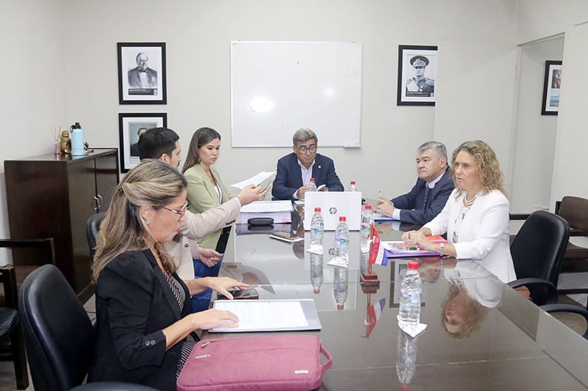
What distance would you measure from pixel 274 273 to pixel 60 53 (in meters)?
3.74

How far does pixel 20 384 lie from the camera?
2576mm

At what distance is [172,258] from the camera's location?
1.73 metres

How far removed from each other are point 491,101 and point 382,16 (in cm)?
140

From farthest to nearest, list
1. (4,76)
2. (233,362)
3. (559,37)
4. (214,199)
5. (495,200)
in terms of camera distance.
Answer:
(559,37) → (4,76) → (214,199) → (495,200) → (233,362)

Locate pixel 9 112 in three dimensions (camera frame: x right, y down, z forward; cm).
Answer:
(-209, -61, 367)

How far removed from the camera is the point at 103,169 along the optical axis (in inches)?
167

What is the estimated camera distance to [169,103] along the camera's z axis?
4941 millimetres

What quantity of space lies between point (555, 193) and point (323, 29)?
2628 mm

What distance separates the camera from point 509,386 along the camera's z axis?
1.21m

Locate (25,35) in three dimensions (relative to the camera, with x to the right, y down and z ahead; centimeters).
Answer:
(-211, -125, 392)

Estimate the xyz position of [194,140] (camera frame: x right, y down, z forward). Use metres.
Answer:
(-0.63, -0.34, 3.14)

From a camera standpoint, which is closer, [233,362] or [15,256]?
[233,362]

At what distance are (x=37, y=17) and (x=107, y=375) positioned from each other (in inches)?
148

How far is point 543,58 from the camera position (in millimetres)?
5156

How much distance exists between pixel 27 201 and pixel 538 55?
4915mm

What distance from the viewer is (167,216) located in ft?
5.06

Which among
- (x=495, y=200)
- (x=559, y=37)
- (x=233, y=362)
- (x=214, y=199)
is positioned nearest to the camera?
(x=233, y=362)

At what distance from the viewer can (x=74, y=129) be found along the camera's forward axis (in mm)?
3889

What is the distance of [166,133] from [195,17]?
2.62 m

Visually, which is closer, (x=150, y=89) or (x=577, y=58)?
(x=577, y=58)

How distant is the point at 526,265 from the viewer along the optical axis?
2.55m

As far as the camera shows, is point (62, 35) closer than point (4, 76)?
No
